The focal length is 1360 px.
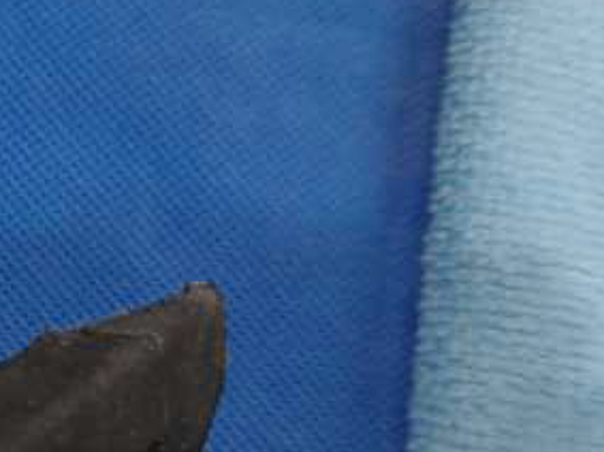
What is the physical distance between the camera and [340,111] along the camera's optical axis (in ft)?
0.645

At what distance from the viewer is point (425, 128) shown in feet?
0.645

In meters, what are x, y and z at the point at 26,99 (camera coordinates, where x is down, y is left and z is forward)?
(-0.018, 0.040, 0.200)

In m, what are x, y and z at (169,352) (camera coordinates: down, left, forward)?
(0.013, 0.014, 0.143)

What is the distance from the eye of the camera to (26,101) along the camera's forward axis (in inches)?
7.88

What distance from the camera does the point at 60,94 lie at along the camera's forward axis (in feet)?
0.656

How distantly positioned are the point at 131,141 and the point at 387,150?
0.037 m

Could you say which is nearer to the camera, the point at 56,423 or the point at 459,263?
the point at 56,423

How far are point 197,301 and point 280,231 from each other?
0.126 feet

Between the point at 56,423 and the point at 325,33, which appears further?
the point at 325,33

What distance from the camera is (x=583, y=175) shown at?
0.186 metres

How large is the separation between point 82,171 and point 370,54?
0.045 metres

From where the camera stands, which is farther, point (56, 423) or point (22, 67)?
point (22, 67)

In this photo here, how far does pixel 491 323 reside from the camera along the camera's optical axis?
0.183 m

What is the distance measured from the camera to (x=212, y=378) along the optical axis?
0.164 m

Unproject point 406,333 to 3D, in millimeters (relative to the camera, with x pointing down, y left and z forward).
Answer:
(15, -15, 191)

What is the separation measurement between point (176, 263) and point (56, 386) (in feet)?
0.241

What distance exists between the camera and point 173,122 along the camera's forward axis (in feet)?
0.650

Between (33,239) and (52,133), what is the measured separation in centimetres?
1.6

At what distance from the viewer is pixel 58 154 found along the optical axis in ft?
0.651

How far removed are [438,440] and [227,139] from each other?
0.053m
